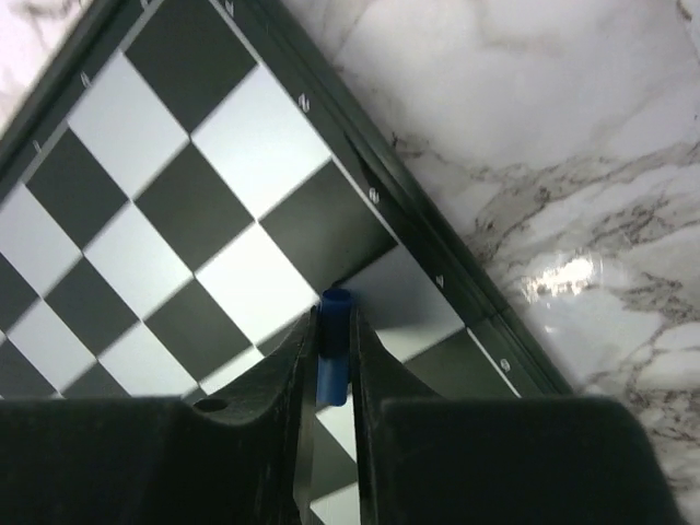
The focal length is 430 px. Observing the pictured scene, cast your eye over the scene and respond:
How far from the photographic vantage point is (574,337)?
0.517ft

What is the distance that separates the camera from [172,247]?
0.524 feet

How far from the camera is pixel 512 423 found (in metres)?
0.03

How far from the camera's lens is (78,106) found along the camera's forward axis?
0.15 metres

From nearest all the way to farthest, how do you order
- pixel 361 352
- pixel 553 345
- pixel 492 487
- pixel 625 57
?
pixel 492 487
pixel 361 352
pixel 625 57
pixel 553 345

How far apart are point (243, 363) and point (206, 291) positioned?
0.03m

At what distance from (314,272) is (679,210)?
0.12 m

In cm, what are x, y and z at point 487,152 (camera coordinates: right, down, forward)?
(4.5, -3.8, 14.4)

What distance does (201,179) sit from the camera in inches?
5.81

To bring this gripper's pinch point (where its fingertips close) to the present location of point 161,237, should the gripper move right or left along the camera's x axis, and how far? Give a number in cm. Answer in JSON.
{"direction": "left", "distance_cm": 6.5}

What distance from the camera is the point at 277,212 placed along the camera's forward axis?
145mm

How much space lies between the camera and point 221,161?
5.66 inches

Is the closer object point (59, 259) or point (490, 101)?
point (490, 101)

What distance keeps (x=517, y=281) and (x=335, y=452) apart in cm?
9.9

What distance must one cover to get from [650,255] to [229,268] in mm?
146

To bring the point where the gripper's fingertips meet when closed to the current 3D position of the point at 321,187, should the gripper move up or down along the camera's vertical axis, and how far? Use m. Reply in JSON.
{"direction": "up", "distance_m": 0.045}

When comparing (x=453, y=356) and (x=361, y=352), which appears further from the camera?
(x=453, y=356)

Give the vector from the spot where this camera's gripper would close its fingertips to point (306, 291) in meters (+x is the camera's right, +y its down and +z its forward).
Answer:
(-0.010, -0.010, 0.004)

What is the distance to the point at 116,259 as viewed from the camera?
16.7 centimetres

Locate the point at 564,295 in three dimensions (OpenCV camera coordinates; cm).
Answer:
(7.6, 1.1, 15.3)

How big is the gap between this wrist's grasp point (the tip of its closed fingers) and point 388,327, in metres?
0.02

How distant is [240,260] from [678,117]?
14.8cm

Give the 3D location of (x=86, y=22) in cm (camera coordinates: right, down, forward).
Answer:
(-8.6, -7.9, 13.8)

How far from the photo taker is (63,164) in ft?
0.52

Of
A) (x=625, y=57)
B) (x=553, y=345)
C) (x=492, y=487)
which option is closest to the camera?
(x=492, y=487)

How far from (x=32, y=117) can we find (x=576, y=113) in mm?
189
